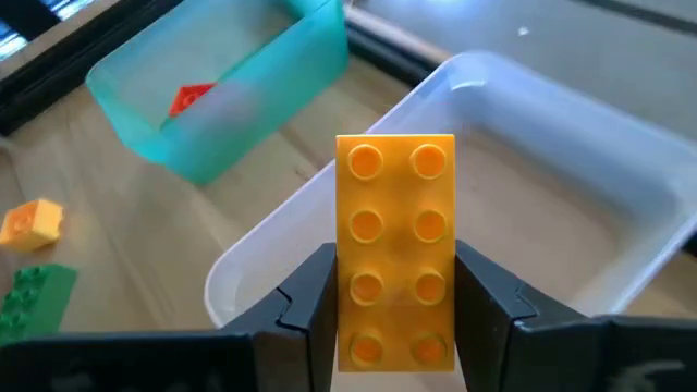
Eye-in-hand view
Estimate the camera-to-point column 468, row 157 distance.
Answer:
231 millimeters
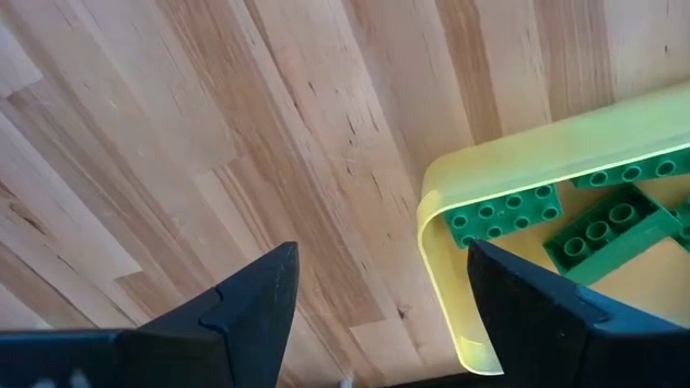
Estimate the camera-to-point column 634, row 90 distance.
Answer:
187 millimeters
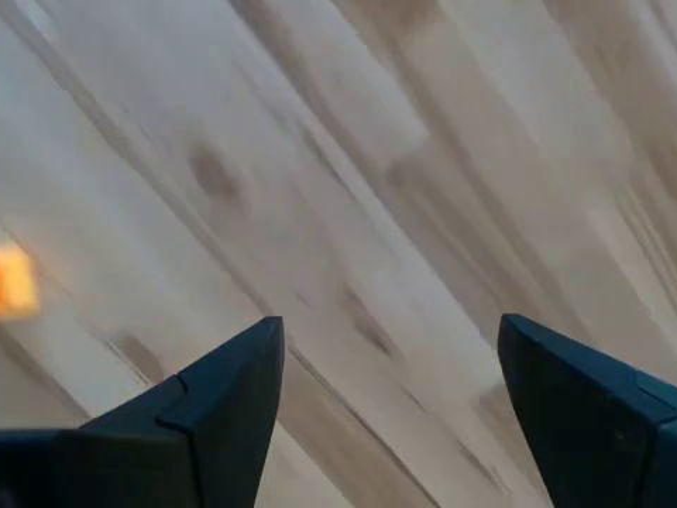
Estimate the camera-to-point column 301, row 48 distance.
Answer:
245 millimeters
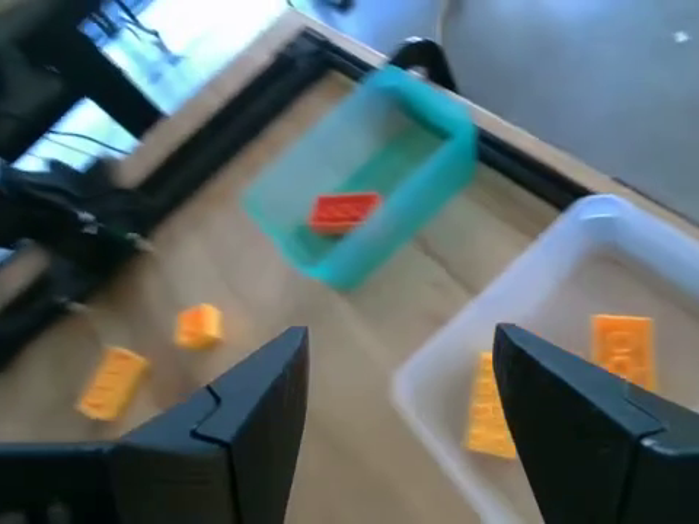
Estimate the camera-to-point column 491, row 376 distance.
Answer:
307 millimeters
